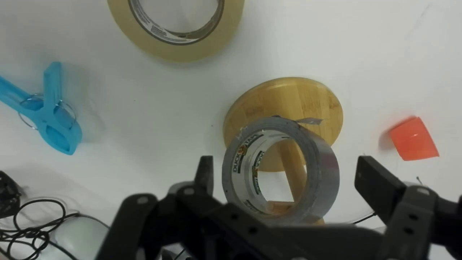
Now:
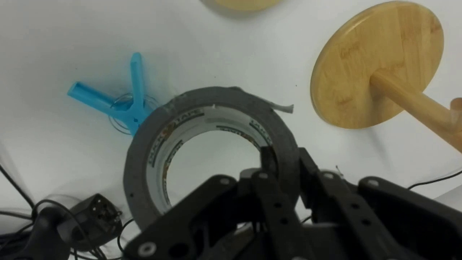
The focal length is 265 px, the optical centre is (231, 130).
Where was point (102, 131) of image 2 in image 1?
[11, 119]
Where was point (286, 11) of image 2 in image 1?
[208, 64]
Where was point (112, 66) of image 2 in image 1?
[29, 67]
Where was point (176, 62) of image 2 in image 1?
[96, 78]
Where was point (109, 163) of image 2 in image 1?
[15, 147]
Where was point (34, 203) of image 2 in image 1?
out of view
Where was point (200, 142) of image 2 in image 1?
[113, 150]
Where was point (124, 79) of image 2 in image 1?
[40, 80]
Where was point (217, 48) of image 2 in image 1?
[139, 77]
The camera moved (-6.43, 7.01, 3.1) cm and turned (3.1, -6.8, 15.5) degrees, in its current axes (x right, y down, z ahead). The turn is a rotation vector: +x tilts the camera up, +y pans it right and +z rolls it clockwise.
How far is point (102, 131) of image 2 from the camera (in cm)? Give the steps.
Match in image 1: (11, 119)
Lens distortion: small
With the camera's turn undone = (11, 119) rotated by (-3.1, 6.8, -15.5) degrees = (65, 184)
Parallax in y = 184 − 131 = 53 px
Pixels from centre = 184 − 130 = 54 px
Depth = (focal length × move down − pixels from centre × move ahead) ÷ parallax = (265 × 7.01 − 54 × 3.1) ÷ 53 = (1857.65 − 167.4) ÷ 53 = 1690.25 ÷ 53 = 31.9 cm
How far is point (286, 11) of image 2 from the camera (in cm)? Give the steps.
Match in image 1: (208, 64)
Lens distortion: small
With the camera's turn undone = (208, 64) rotated by (-3.1, 6.8, -15.5) degrees = (225, 83)
Parallax in y = 83 − 11 = 72 px
Pixels from centre = 83 − 130 = -47 px
Depth = (focal length × move down − pixels from centre × move ahead) ÷ parallax = (265 × 7.01 − (-47) × 3.1) ÷ 72 = (1857.65 − (-145.7)) ÷ 72 = 2003.35 ÷ 72 = 27.8 cm
